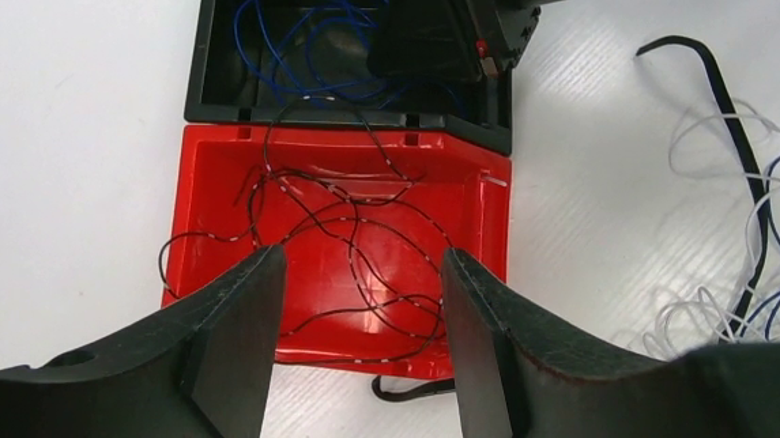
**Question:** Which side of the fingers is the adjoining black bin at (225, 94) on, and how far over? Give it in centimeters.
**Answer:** 8.6 cm left, roughly.

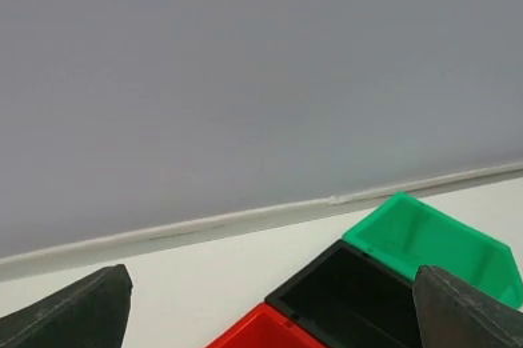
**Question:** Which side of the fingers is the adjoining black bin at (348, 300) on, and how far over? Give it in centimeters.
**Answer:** 6.7 cm right, roughly.

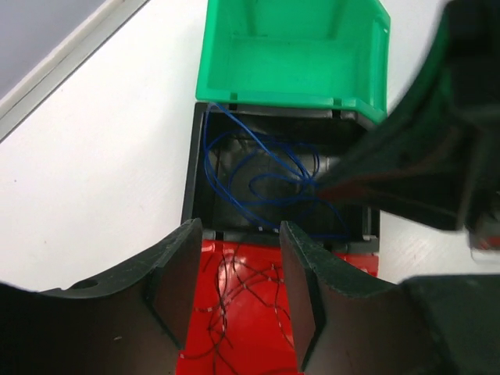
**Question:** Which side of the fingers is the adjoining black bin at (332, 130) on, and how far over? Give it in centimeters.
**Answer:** 8.2 cm right, roughly.

